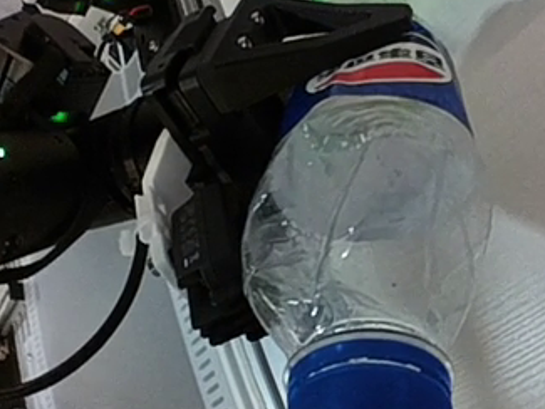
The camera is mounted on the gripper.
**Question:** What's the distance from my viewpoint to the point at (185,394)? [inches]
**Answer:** 18.9

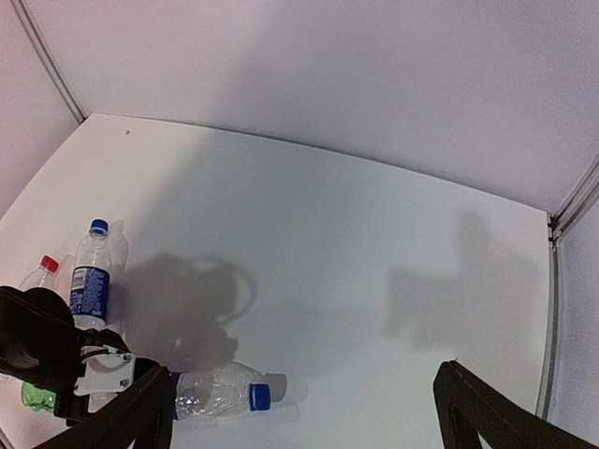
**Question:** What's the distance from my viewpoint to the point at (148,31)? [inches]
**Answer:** 17.7

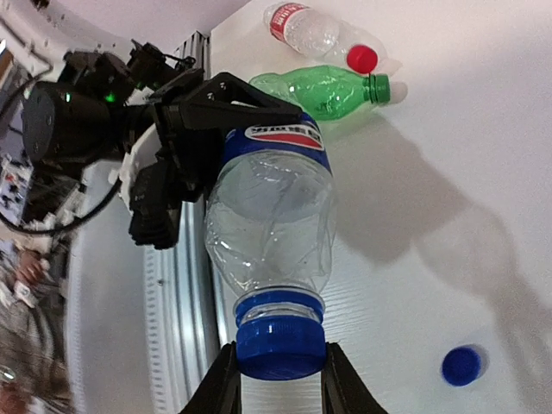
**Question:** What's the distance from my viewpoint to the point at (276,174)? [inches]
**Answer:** 5.1

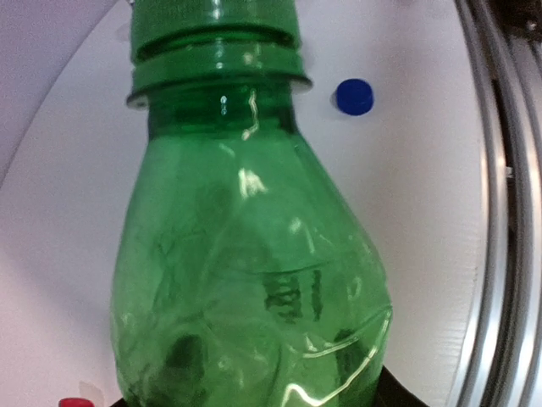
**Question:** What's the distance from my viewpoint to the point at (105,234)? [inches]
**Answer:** 9.6

